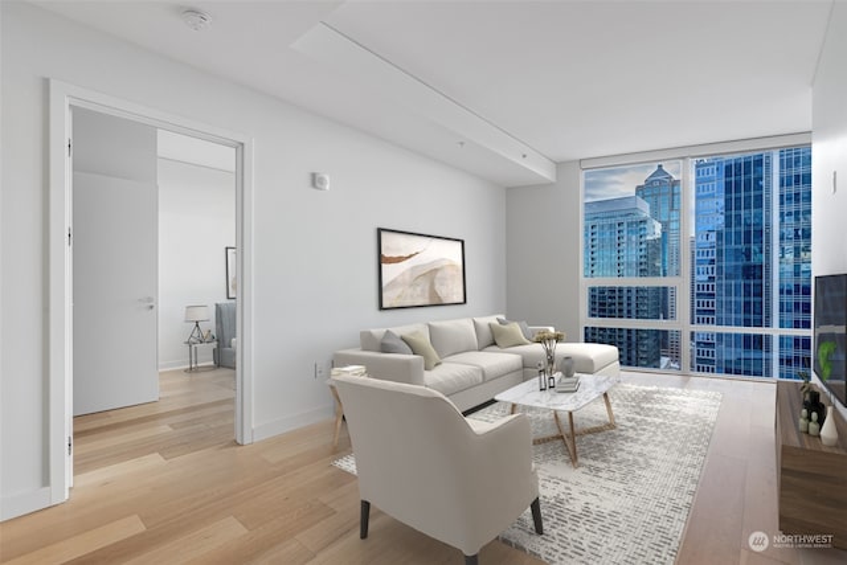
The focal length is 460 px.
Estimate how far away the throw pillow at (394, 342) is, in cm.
384.6
